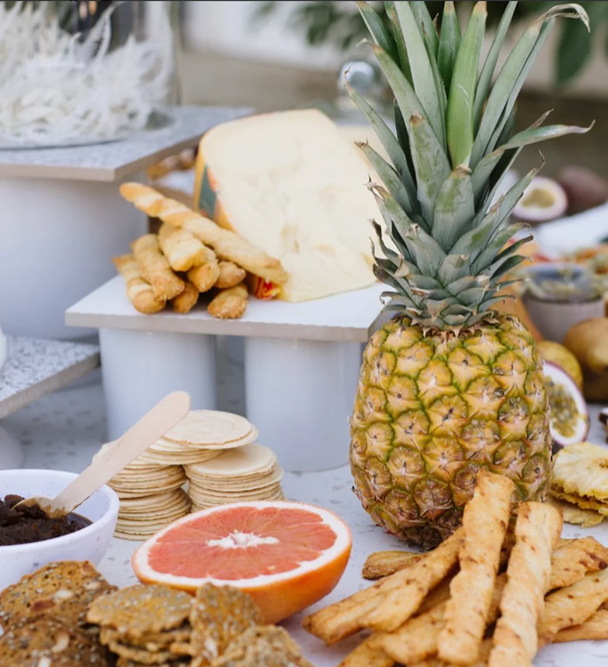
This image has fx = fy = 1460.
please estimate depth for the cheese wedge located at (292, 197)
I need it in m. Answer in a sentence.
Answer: The cheese wedge located at (292, 197) has a depth from the camera of 1.045m.
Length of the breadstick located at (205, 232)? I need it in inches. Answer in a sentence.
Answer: Physically, the breadstick located at (205, 232) is about 5.0in in length.
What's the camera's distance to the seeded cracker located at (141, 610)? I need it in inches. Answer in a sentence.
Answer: Along the camera's viewing axis, the seeded cracker located at (141, 610) is 27.4in out.
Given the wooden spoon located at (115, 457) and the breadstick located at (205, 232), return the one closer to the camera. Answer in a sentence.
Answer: Of the breadstick located at (205, 232) and the wooden spoon located at (115, 457), the one nearer the lens is the wooden spoon.
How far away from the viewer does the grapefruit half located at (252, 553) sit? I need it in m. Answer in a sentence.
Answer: Looking through the camera, the grapefruit half located at (252, 553) is about 0.760m away.
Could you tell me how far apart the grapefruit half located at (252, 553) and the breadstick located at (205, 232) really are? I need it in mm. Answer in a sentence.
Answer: The estimated distance from the breadstick located at (205, 232) to the grapefruit half located at (252, 553) is 285mm.
